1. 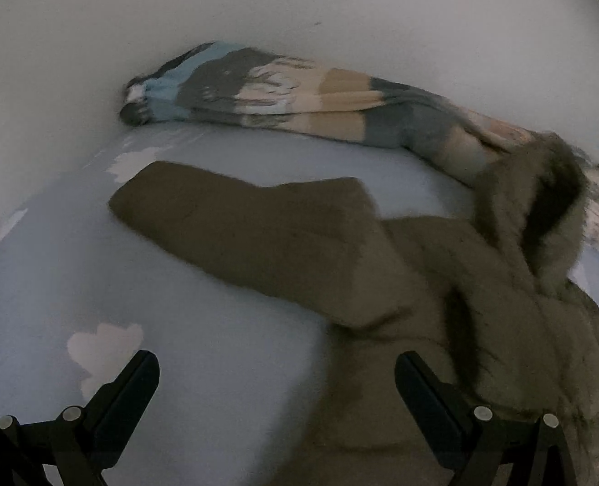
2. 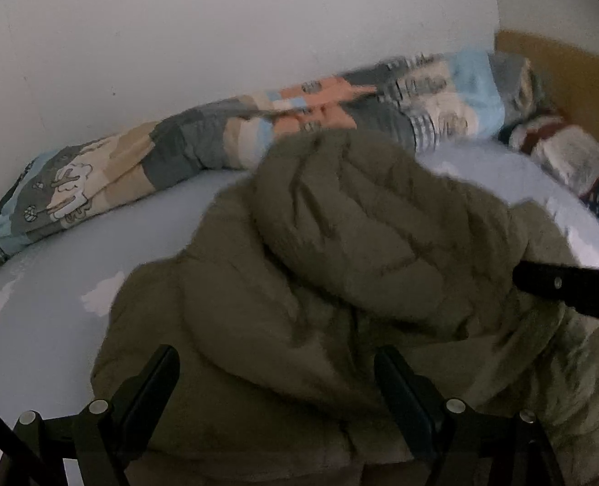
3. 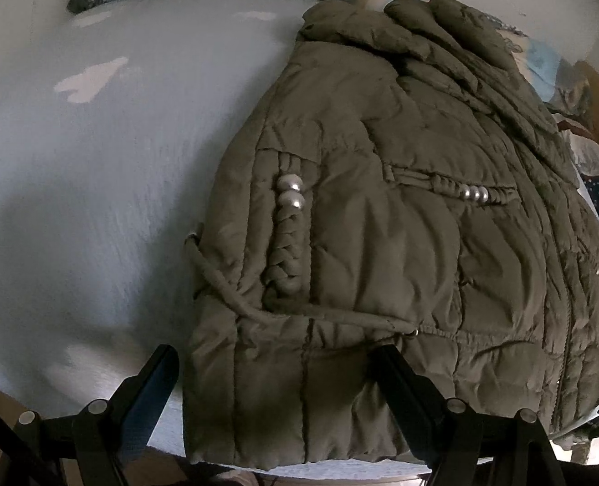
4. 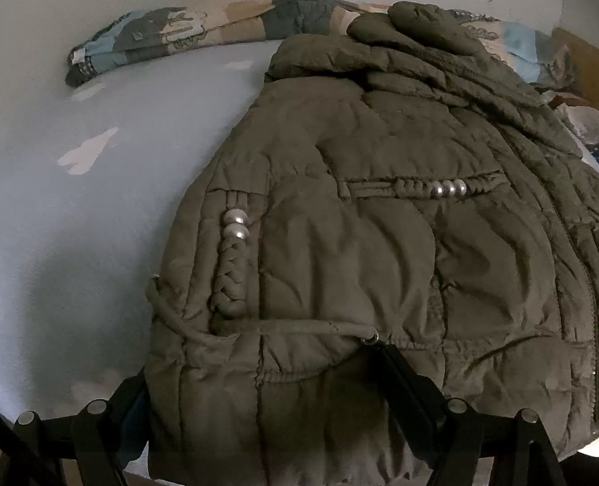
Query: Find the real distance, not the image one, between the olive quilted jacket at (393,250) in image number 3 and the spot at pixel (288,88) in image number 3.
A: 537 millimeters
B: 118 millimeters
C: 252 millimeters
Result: B
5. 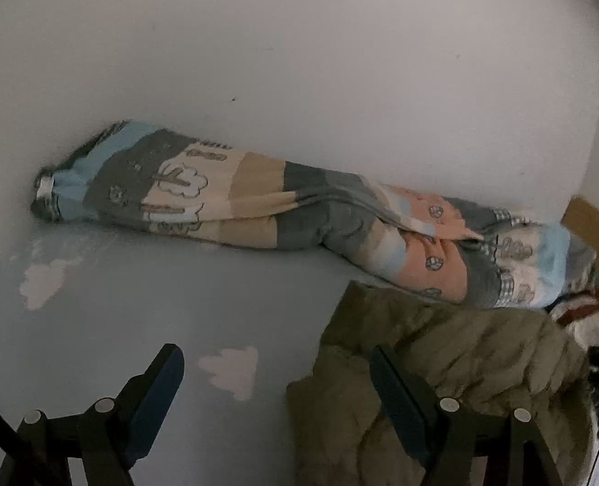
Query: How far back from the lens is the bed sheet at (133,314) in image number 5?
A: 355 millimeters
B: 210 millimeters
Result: A
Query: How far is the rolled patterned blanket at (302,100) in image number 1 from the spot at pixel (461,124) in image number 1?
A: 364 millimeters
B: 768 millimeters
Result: A
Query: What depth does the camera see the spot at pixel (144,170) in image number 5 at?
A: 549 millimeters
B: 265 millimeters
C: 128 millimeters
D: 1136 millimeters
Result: A
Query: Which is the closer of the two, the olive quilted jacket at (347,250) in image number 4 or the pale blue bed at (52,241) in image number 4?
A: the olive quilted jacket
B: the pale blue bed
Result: A
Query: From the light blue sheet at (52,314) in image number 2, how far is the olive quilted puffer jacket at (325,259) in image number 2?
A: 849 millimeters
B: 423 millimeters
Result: B
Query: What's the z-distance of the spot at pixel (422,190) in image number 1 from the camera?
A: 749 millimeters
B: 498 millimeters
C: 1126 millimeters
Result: B
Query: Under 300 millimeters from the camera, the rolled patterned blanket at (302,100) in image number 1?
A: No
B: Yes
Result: A
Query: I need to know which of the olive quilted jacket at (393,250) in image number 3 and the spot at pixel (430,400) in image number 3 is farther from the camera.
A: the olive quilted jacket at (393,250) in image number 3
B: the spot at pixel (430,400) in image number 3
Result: A
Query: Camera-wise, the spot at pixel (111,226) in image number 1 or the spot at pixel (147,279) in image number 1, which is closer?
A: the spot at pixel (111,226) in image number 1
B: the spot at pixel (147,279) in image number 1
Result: B
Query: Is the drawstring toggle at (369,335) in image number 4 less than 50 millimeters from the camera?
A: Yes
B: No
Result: B
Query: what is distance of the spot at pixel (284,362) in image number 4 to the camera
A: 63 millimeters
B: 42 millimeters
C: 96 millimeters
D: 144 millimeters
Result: C
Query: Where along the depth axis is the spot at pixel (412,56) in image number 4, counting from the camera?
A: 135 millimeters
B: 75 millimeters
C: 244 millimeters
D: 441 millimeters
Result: C
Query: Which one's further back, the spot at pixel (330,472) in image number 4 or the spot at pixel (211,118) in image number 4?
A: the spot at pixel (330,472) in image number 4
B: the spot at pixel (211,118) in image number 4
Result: B
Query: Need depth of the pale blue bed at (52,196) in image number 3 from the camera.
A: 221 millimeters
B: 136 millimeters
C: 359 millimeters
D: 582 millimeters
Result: B
